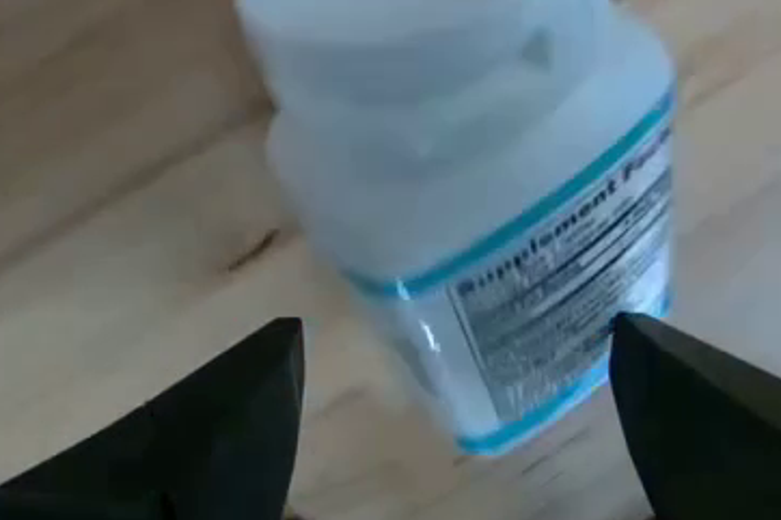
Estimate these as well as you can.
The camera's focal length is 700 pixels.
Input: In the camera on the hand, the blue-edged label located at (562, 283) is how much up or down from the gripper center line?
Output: Go 16 millimetres up.
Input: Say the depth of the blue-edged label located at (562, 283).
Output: Roughly 94 millimetres.
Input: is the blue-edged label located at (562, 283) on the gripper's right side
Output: yes
